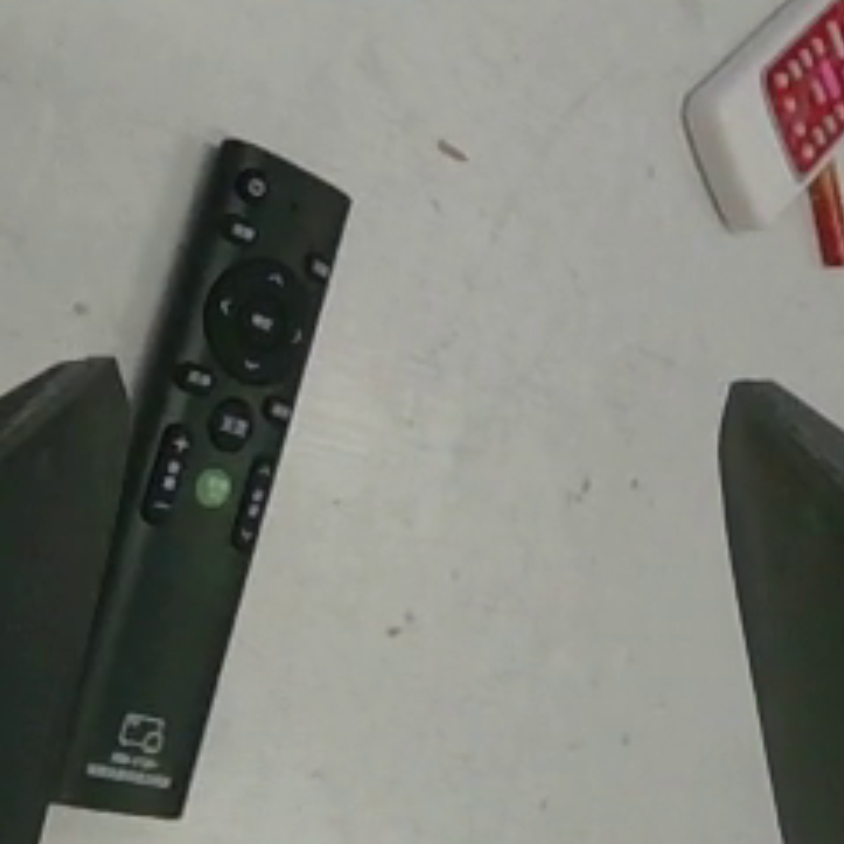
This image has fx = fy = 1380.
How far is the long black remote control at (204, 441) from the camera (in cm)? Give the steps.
Physical size ~ 14.9 cm
Edges: (105, 806), (281, 161)
Size in pixels = sqrt((281 - 105)**2 + (806 - 161)**2) = 669 px
Distance = focal length * physical size / size in pixels = 1380 * 14.9 / 669 = 30.7 cm
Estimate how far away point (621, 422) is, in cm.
43.9
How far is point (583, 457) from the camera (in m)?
0.42
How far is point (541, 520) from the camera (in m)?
0.41
